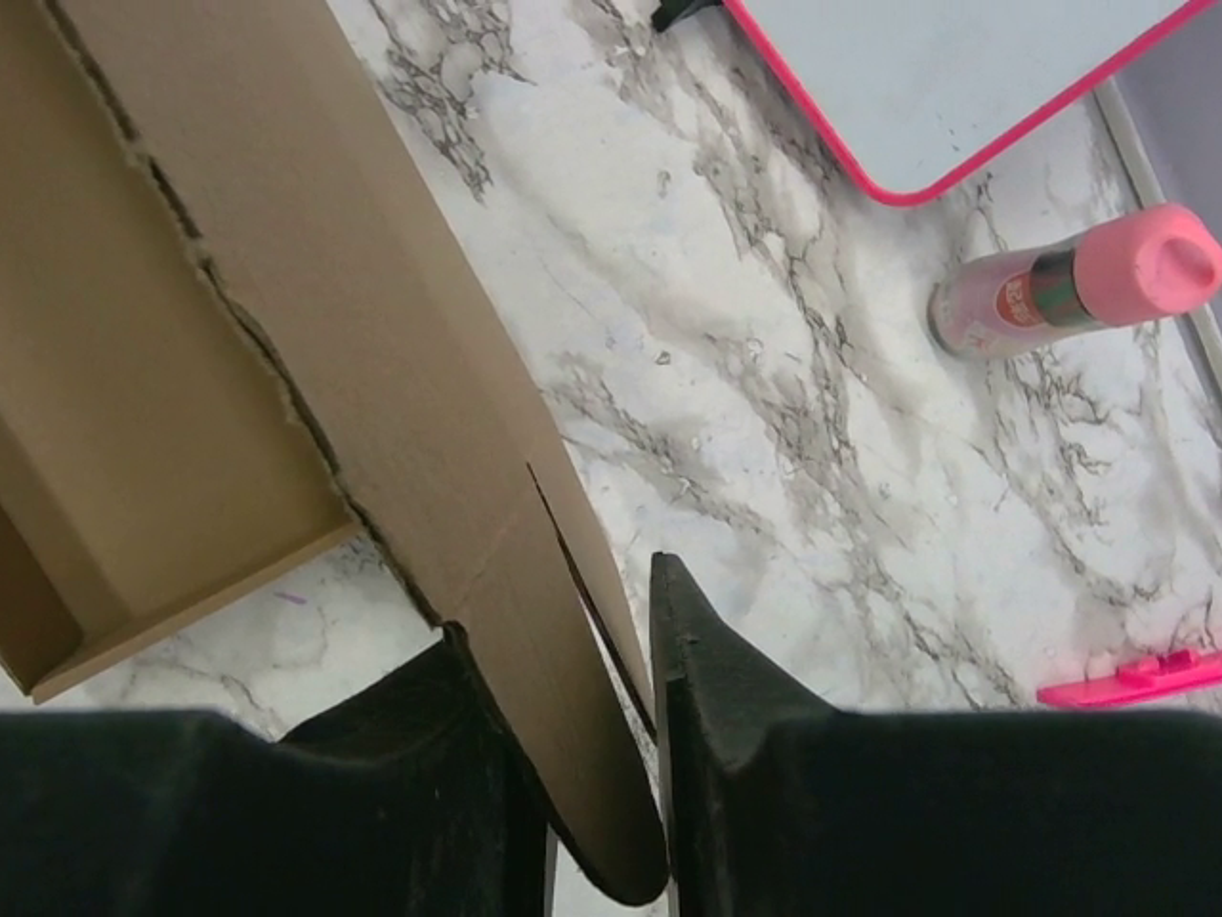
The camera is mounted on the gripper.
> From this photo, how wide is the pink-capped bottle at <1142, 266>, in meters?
0.037 m
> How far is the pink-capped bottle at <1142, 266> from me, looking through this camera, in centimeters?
It's roughly 30.0 cm from the lens.
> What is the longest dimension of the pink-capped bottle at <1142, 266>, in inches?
I'd put the pink-capped bottle at <1142, 266> at 5.0 in.
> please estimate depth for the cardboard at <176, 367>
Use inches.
Close to 12.3 in.
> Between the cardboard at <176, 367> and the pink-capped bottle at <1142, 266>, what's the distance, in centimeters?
Straight line: 36.2 cm.
